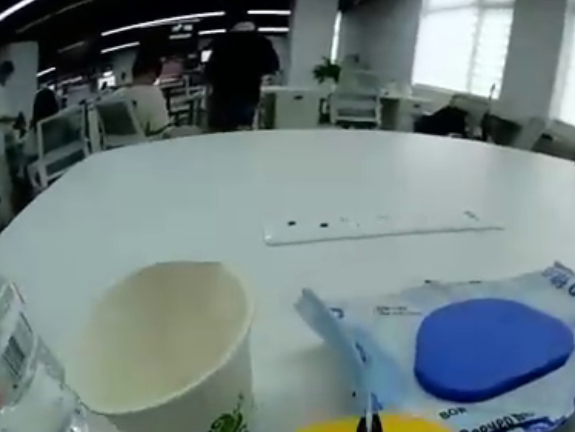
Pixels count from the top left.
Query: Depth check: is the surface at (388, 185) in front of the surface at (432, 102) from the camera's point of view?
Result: Yes
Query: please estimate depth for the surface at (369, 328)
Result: It's about 0.16 meters away.
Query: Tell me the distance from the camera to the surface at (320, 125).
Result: It's 2.99 meters away.
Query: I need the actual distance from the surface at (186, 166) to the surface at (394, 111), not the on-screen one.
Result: roughly 2.86 meters
